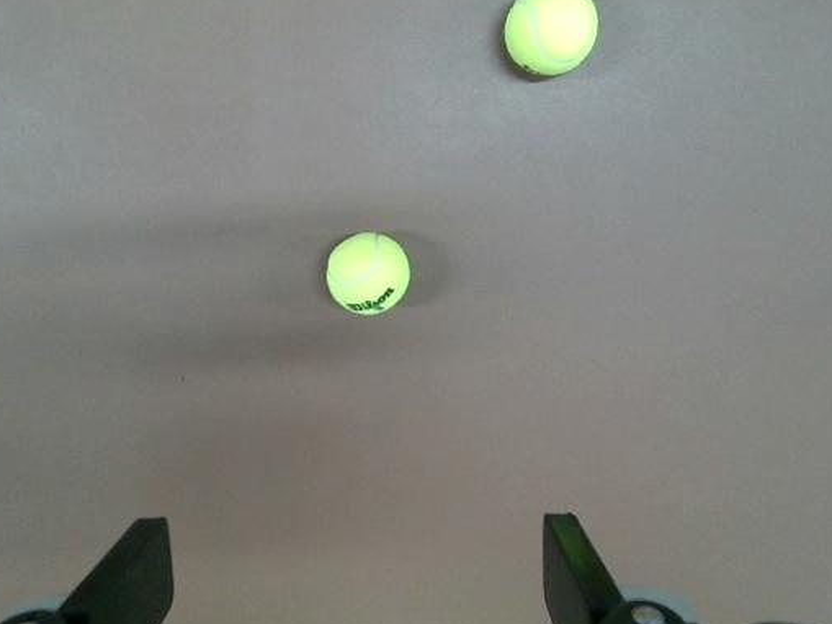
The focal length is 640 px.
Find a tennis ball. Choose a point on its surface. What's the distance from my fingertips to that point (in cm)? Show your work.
Where the fingertips would meet: at (357, 526), depth: about 16.4 cm
Tennis ball: at (553, 20), depth: about 45.2 cm
Ahead = object depth - fingertip depth = 45.2 - 16.4 = 28.8 cm
Right of the fingertips: about 12.1 cm
Down from the fingertips: about -25.8 cm
Distance = sqrt(ahead^2 + right^2 + down^2) = sqrt(28.8^2 + 12.1^2 + (-25.8)^2) = 40.5 cm
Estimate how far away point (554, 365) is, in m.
0.576
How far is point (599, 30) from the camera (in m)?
0.506
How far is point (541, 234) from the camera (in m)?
0.548
